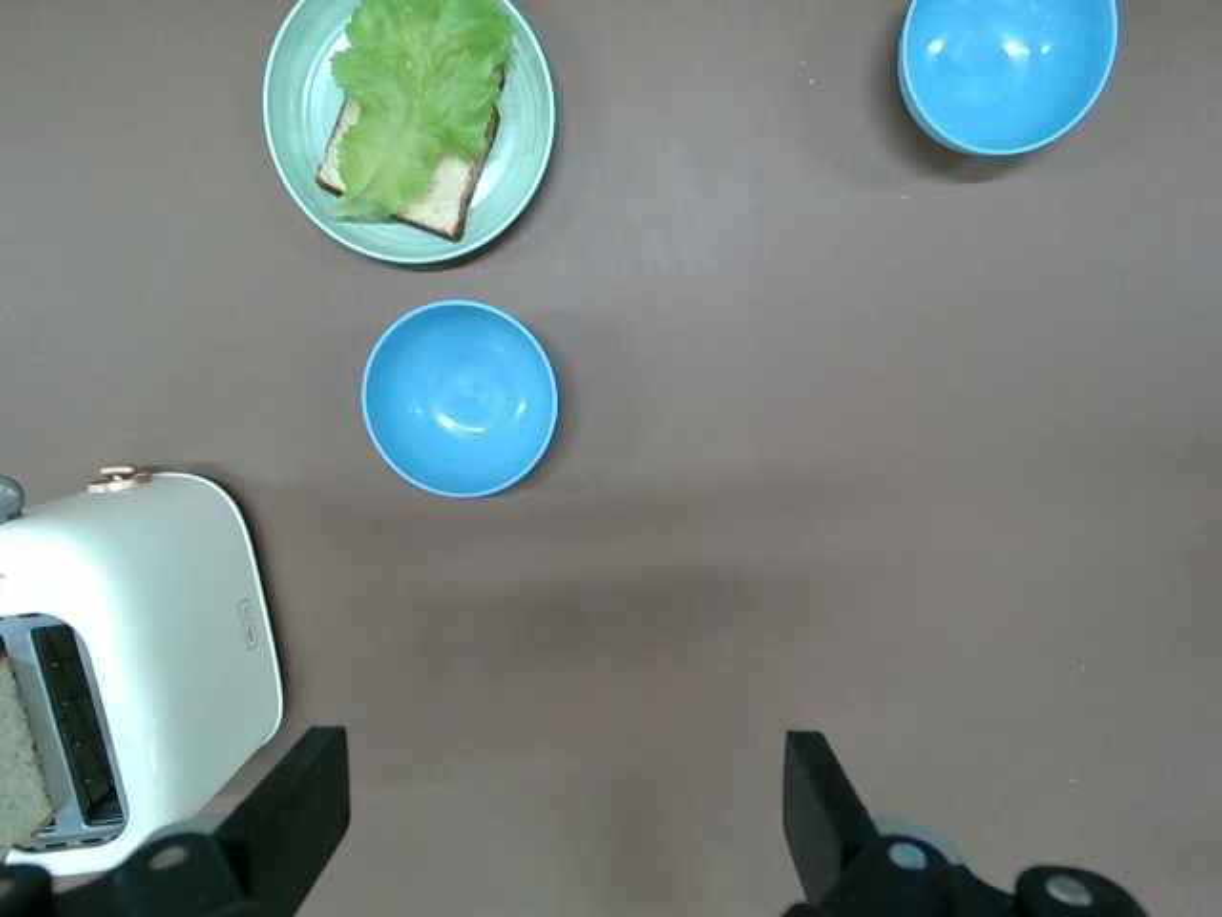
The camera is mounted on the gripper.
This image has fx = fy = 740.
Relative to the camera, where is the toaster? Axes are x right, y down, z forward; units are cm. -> (-28.6, 8.3, 43.4)
